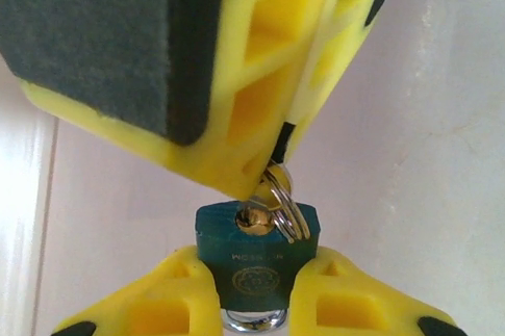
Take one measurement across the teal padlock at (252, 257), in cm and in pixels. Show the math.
Actual size ≈ 2.2 cm
Opposite edges: (199, 256), (310, 259)
Apparent size = sqrt((310 - 199)^2 + (259 - 256)^2) = 111 px
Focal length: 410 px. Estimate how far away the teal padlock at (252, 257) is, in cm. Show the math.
Distance from the camera = focal length * actual size / apparent size = 410 * 2.2 / 111 = 8.1 cm
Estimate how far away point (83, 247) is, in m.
0.426
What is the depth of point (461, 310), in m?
0.150
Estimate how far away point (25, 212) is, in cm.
52.8
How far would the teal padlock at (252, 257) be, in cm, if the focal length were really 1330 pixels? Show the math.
Distance from the camera = focal length * actual size / apparent size = 1330 * 2.2 / 111 = 26.4 cm
